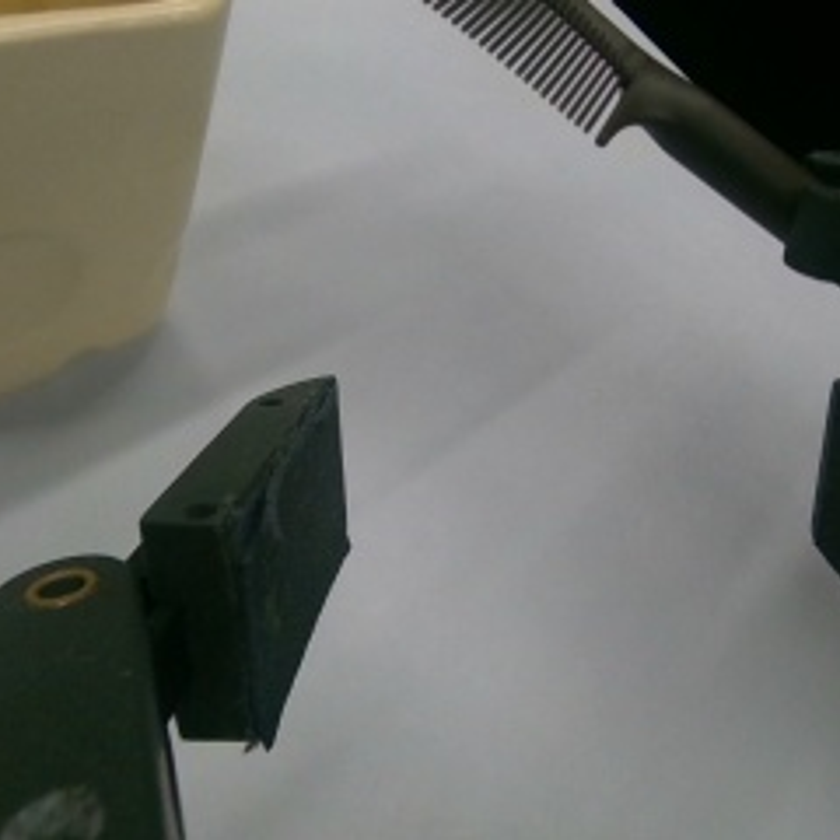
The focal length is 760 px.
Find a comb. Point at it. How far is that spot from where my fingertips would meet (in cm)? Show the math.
Where the fingertips would meet: at (572, 434), depth ≈ 11.2 cm
Comb: at (610, 85), depth ≈ 19.4 cm
Forward = object depth - fingertip depth = 19.4 - 11.2 = 8.2 cm
Right of the fingertips ≈ 1.7 cm
Down from the fingertips ≈ -8.8 cm
Straight-line distance = sqrt(forward^2 + right^2 + down^2) = sqrt(8.2^2 + 1.7^2 + (-8.8)^2) = 12.1 cm
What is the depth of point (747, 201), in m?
0.206
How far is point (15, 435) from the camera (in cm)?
19.1
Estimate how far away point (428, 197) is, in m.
0.304
